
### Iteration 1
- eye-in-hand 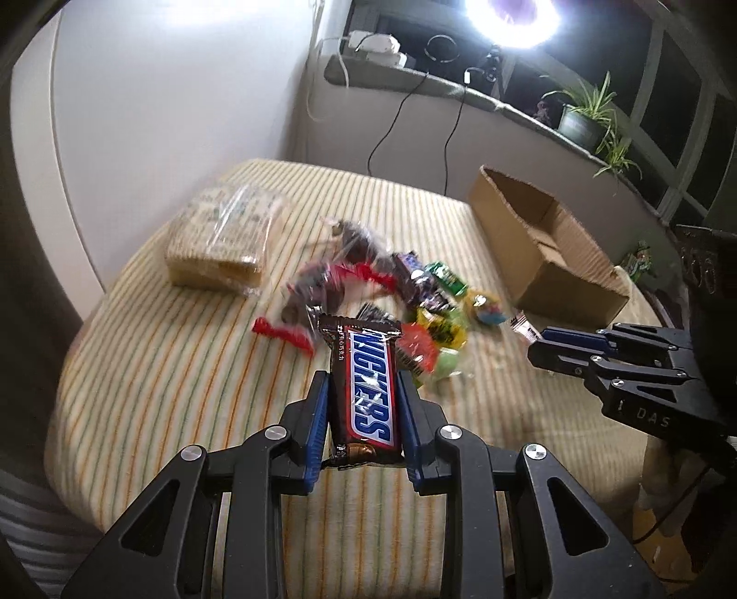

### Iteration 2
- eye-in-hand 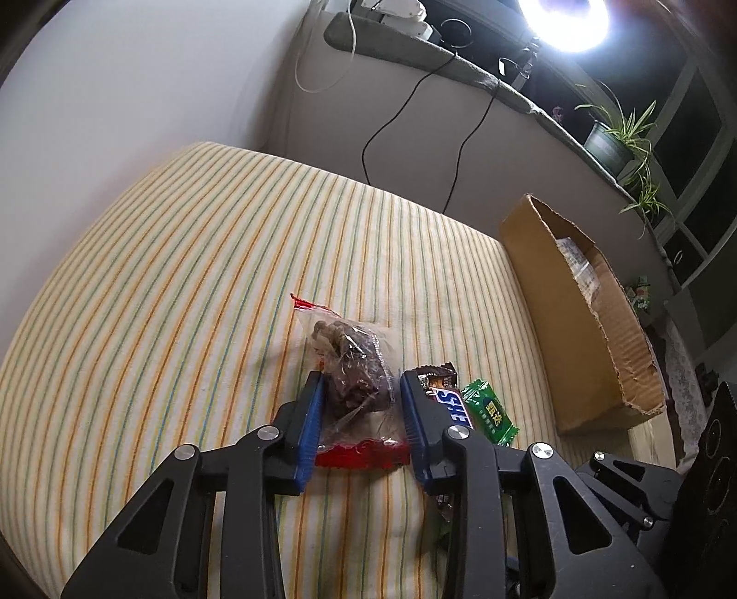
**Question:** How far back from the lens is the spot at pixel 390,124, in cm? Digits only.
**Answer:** 44.9

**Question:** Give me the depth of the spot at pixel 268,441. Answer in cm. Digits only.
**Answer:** 7.3

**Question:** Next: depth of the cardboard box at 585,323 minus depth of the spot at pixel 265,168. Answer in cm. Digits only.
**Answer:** -5.2

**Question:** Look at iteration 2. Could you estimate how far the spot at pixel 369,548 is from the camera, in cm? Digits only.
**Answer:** 8.6

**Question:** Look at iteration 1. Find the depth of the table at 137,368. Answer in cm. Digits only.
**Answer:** 13.2

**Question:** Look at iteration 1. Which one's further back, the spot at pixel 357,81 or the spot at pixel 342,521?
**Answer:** spot at pixel 357,81

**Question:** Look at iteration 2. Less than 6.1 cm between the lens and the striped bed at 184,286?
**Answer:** no

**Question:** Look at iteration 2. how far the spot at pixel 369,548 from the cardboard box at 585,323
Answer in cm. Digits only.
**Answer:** 20.0

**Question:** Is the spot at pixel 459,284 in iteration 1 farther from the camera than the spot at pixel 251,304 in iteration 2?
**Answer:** yes

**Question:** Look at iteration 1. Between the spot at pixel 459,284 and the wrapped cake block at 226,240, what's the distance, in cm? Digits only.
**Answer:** 20.0

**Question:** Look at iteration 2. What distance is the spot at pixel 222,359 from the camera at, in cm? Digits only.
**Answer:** 11.6

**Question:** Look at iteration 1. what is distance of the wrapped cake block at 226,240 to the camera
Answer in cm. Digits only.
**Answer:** 17.8

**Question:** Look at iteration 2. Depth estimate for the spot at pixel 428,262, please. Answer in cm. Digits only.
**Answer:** 21.4

